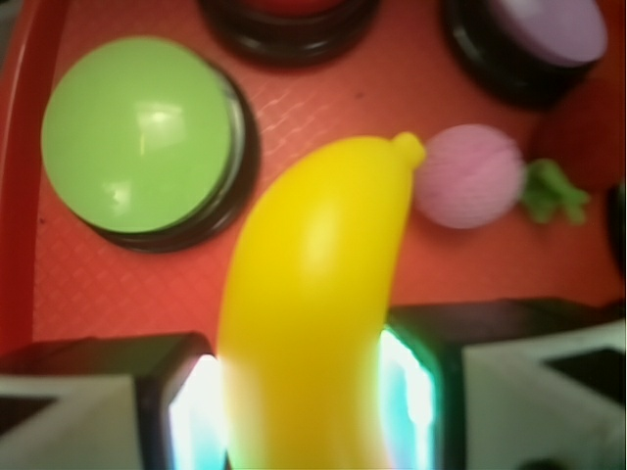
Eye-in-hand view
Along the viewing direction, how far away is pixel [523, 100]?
That's 14.7cm.
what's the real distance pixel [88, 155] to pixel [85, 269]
It comes to 5.9cm.
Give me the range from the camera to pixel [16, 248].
Somewhere near 13.6cm.
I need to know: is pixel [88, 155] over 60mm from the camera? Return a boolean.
True
